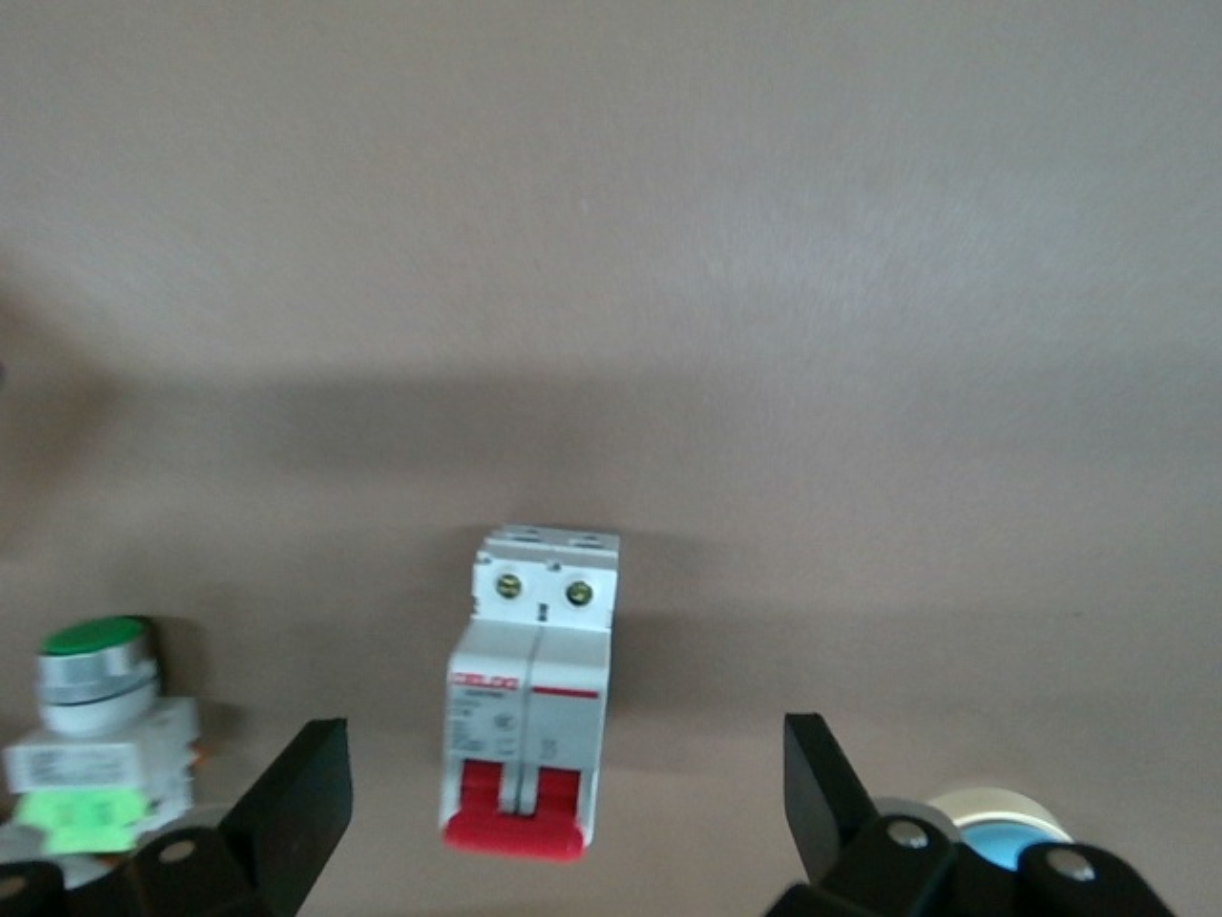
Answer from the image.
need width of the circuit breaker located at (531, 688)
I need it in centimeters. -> 3.6
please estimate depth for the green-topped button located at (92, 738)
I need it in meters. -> 0.213
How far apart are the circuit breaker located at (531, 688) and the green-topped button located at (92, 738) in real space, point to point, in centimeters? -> 14.4
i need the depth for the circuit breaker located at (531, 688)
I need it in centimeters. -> 16.9
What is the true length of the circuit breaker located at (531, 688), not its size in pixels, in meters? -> 0.088
